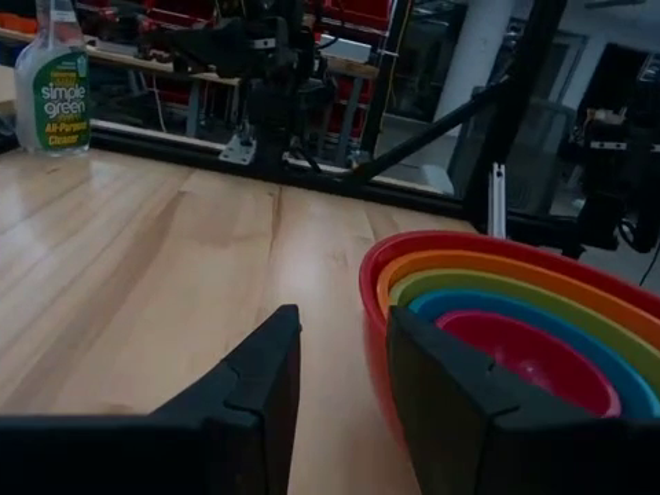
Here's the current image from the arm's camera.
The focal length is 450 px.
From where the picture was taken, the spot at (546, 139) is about 2.061 meters away.
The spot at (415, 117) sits 5.367 meters from the camera.
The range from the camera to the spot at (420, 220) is 0.751 meters.
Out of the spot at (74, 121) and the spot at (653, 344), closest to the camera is the spot at (653, 344).
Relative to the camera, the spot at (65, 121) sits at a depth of 0.626 meters.
